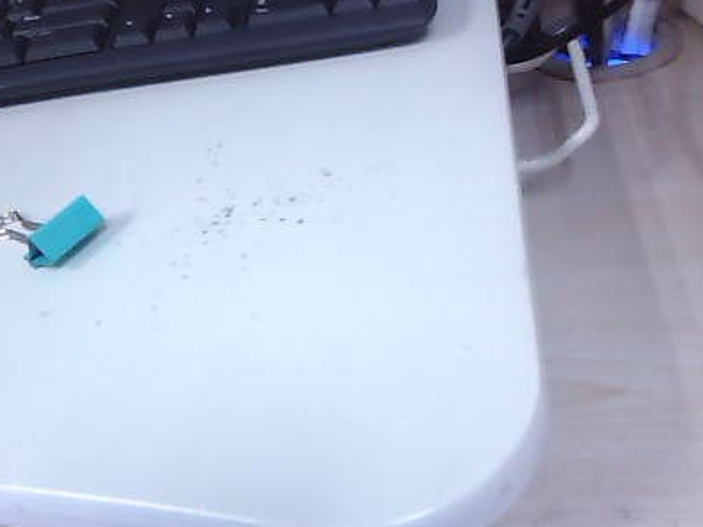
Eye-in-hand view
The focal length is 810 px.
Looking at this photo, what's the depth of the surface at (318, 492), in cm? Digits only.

19

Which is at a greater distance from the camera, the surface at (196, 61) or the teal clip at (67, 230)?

surface at (196, 61)

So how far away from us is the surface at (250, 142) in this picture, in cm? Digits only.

32

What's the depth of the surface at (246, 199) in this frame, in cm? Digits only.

29

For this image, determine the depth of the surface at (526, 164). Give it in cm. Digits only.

34

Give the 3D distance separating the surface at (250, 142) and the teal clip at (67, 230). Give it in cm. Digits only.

8

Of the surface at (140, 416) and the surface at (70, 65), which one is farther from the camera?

surface at (70, 65)

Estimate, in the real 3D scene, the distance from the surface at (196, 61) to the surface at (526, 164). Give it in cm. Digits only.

15

